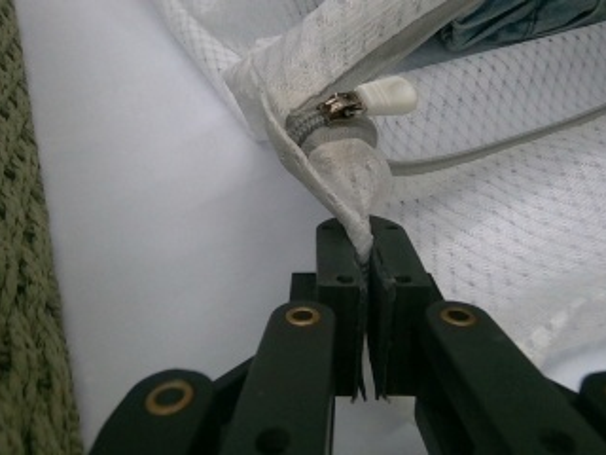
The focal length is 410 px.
depth order the spot at pixel (309, 372) vs the spot at pixel (231, 31) - farther:
the spot at pixel (231, 31)
measured depth of the spot at pixel (125, 139):
19.7 cm
depth at the spot at pixel (540, 311):
10.7 cm
lens-to-spot at pixel (16, 131) distance:
18.1 cm
Euclidean distance the spot at pixel (561, 82) to the spot at pixel (309, 372):
18.3 cm
the spot at pixel (4, 105) distance from lens:
18.3 cm
3D dist the spot at pixel (125, 139) to the spot at pixel (4, 105):
5.0 cm
